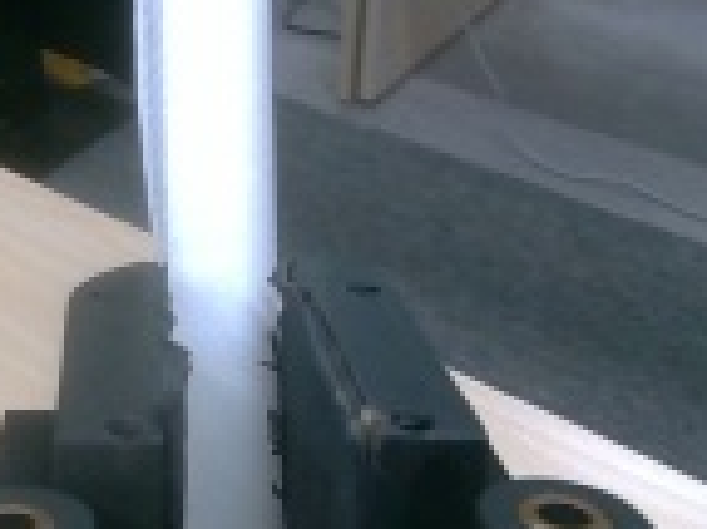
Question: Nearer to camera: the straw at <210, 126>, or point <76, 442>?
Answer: Point <76, 442>.

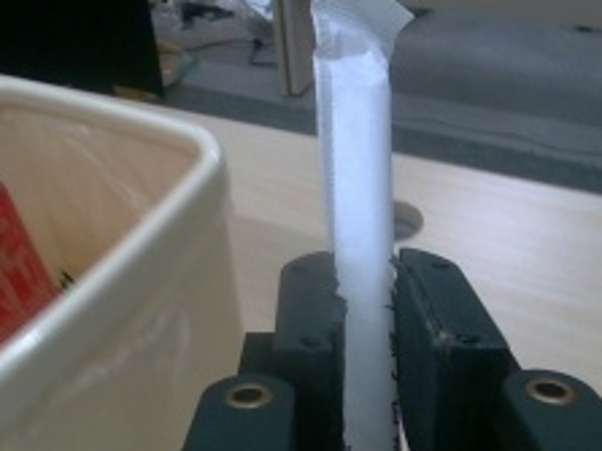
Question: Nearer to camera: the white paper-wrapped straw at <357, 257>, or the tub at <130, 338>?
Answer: The white paper-wrapped straw.

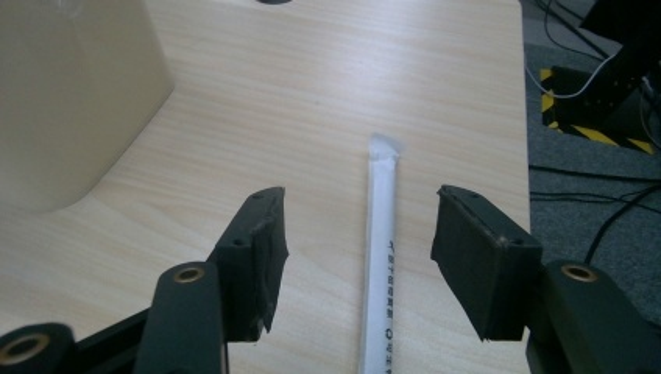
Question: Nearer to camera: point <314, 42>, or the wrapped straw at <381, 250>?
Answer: The wrapped straw at <381, 250>.

